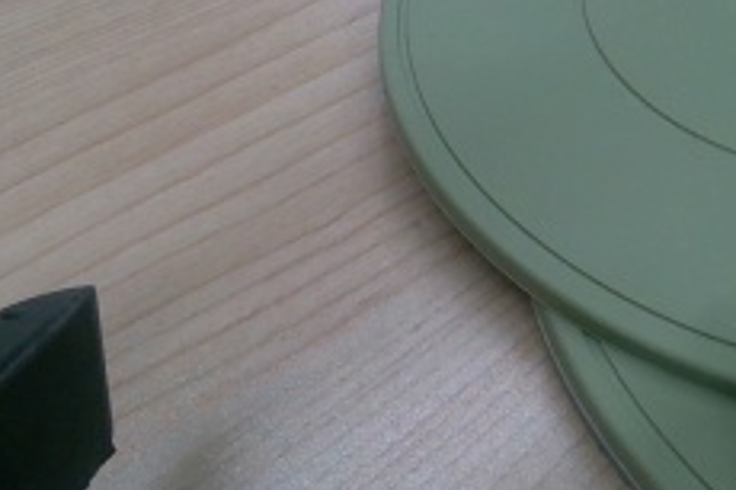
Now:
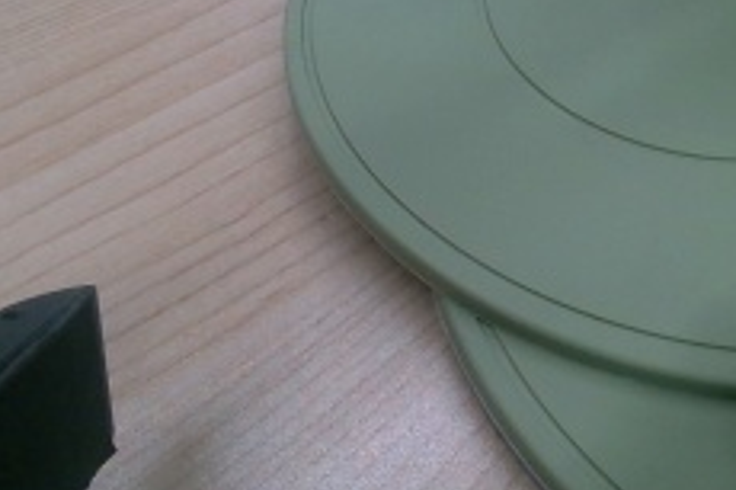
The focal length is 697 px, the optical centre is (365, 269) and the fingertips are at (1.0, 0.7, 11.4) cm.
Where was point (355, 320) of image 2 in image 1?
[453, 326]
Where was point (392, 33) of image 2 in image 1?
[492, 38]
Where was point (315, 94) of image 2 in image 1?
[410, 92]
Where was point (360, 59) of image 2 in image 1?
[460, 63]
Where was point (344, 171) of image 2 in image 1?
[439, 170]
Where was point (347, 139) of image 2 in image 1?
[443, 138]
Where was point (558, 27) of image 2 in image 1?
[662, 34]
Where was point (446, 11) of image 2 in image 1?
[546, 16]
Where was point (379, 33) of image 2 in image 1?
[479, 37]
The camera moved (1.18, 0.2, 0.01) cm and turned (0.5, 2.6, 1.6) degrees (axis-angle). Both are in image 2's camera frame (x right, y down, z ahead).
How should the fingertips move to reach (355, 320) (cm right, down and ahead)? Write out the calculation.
Same point in image 1: (453, 326)
Lens distortion: small
With the camera's turn undone = (453, 326) rotated by (-0.5, -2.6, -1.6) degrees = (423, 330)
Shift in x = 423 − 355 = 68 px
Pixels from centre = 423 − 365 = 58 px
Depth = (focal length × move right − pixels from centre × move ahead) / shift = (697 × 1.18 − 58 × 0.01) / 68 = (822.46 − 0.58) / 68 = 821.88 / 68 = 12.1 cm
Right of the camera = (x − centre x) × depth / focal length = (355 − 365) × 12.1 / 697 = -0.2 cm
Down from the camera = (y − centre y) × depth / focal length = (320 − 269) × 12.1 / 697 = 0.9 cm
Offset = (right, down, depth) − fingertips = (-0.2, 0.9, 12.1) − (1.0, 0.7, 11.4) = (-1.2, 0.2, 0.7) cm
Would the fingertips close on that exact spot? maybe
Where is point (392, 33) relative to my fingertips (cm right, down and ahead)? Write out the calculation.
Same point in image 1: (492, 38)
Lens distortion: small
With the camera's turn undone = (492, 38) rotated by (-0.5, -2.6, -1.6) degrees = (453, 43)
Shift in x = 453 − 392 = 61 px
Pixels from centre = 453 − 365 = 88 px
Depth = (focal length × move right − pixels from centre × move ahead) / shift = (697 × 1.18 − 88 × 0.01) / 61 = (822.46 − 0.88) / 61 = 821.58 / 61 = 13.5 cm
Right of the camera = (x − centre x) × depth / focal length = (392 − 365) × 13.5 / 697 = 0.5 cm
Down from the camera = (y − centre y) × depth / focal length = (33 − 269) × 13.5 / 697 = -4.6 cm
Offset = (right, down, depth) − fingertips = (0.5, -4.6, 13.5) − (1.0, 0.7, 11.4) = (-0.5, -5.3, 2.1) cm
Would the fingertips close on that exact spot? no
